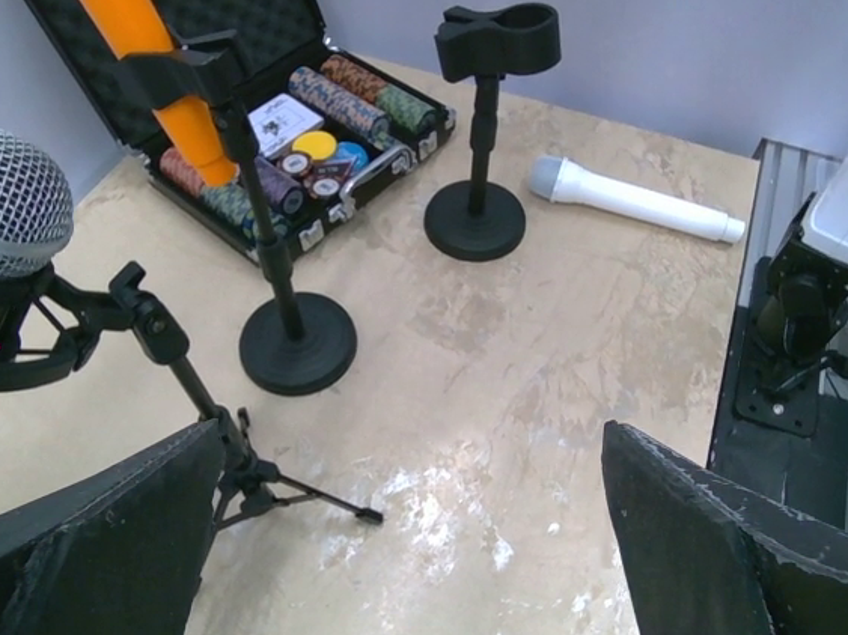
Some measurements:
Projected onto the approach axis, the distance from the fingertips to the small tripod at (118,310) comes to 0.115 m.
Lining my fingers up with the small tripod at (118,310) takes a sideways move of 0.135 m to the left.
